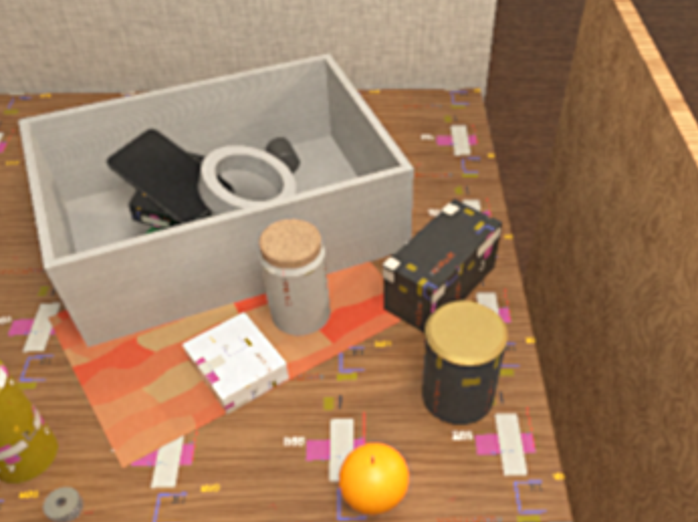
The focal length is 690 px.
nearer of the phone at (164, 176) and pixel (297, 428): pixel (297, 428)
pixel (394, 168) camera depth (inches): 30.0
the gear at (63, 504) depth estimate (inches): 24.7
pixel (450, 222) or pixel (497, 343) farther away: pixel (450, 222)
